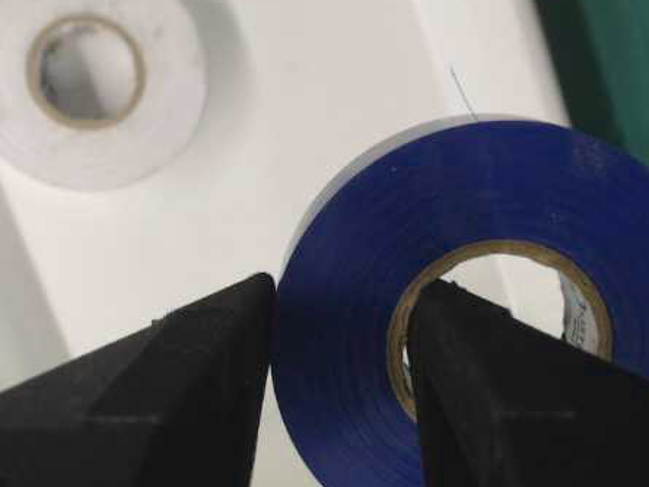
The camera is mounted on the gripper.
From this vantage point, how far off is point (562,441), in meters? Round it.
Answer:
0.08
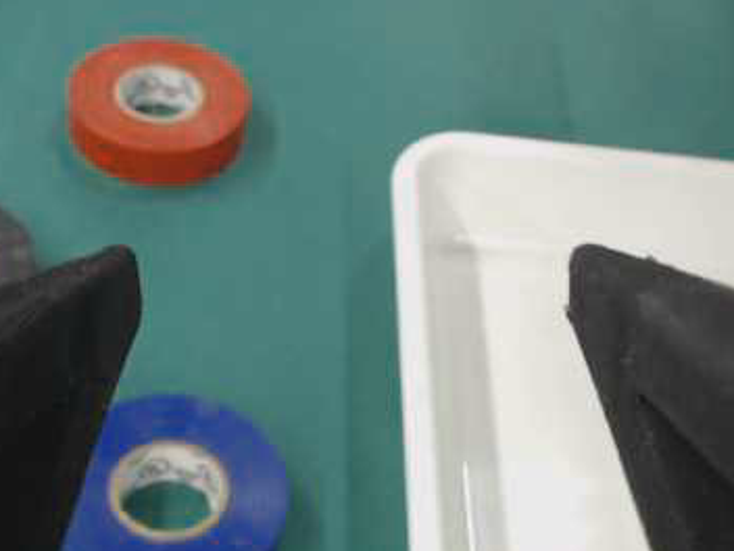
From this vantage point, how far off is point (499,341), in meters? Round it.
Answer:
0.50
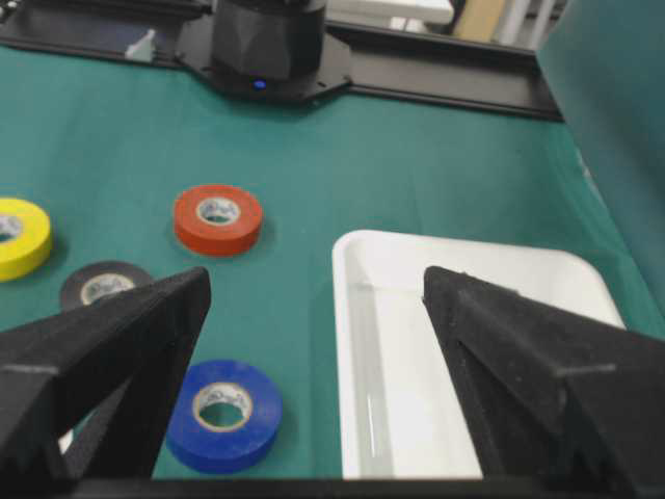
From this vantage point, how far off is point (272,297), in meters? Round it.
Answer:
0.51
